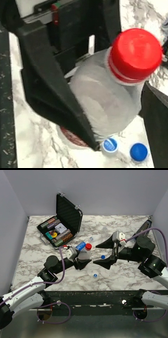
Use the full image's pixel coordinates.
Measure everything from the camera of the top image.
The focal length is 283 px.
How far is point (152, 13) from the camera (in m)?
0.74
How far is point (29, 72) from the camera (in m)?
0.24
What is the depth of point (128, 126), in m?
0.54
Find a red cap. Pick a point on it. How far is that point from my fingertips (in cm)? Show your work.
Where the fingertips would meet: pixel (65, 93), depth ≈ 14.9 cm
Red cap: pixel (136, 54), depth ≈ 17.0 cm
Forward = object depth - fingertip depth = 17.0 - 14.9 = 2.1 cm
Right of the fingertips ≈ 4.1 cm
Down from the fingertips ≈ -2.0 cm
Distance = √(forward² + right² + down²) = √(2.1² + 4.1² + (-2.0)²) = 5.0 cm
